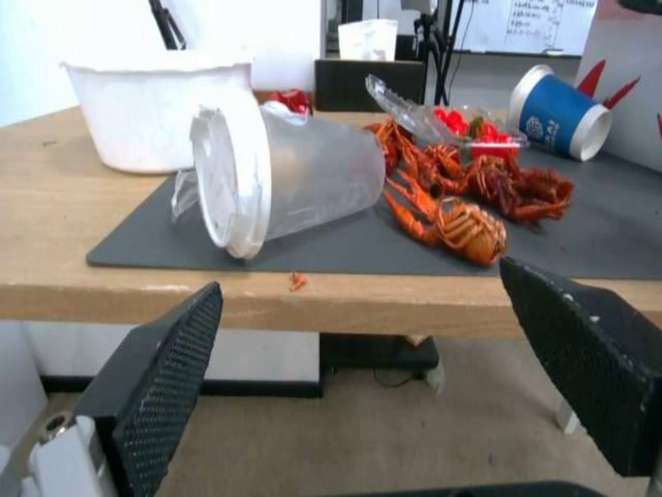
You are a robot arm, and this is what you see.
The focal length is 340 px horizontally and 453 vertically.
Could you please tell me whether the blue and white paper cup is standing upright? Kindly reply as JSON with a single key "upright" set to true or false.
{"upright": false}
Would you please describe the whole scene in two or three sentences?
A wooden table with a dark grey mat holds crayfish remains, a clear plastic container with red items in it, a translucent cup with a white lid lying on its side, a tipped blue and white paper cup, and a white tub. Two black textured gripper fingers are open in front of the table. Behind it are a dark box of tissues, a tripod-like stand and a whiteboard with writing on it.
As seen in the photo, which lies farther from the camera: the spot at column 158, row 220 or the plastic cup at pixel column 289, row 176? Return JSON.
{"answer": "spot at column 158, row 220"}
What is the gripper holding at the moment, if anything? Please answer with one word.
Nothing
